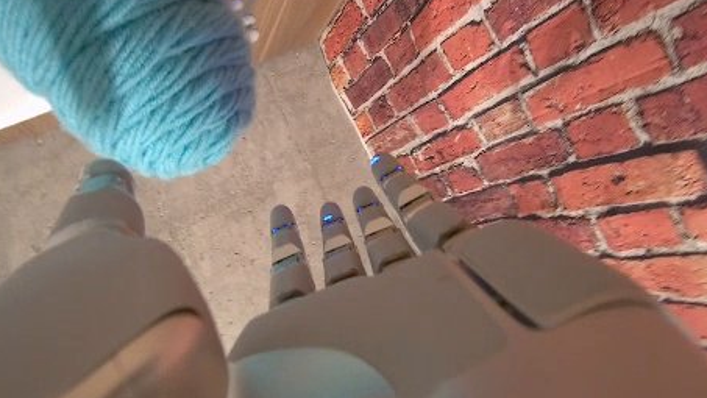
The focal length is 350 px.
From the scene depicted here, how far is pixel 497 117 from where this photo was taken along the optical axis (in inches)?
25.48

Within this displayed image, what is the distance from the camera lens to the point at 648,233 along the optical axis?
0.518 meters

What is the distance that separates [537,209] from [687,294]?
211 millimetres

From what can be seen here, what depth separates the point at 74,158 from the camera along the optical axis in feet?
2.165

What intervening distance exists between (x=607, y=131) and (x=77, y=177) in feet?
3.035

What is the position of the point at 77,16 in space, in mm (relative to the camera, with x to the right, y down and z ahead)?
(-106, -64, 123)

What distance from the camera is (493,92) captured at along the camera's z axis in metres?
0.629

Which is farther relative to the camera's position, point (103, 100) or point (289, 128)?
point (289, 128)

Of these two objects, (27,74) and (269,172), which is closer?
(27,74)

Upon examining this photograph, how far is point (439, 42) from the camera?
25.74 inches

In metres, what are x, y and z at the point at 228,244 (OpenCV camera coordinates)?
(-0.284, 0.094, 0.759)

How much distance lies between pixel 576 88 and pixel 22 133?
0.948 metres

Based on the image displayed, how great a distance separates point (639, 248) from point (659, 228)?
1.67 inches

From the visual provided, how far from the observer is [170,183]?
2.358ft

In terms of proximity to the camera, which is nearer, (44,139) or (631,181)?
(631,181)

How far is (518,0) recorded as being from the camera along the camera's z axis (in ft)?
1.739

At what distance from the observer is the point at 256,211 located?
2.612ft

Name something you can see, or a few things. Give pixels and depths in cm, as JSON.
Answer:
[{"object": "yarn", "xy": [114, 13], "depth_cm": 12.6}]
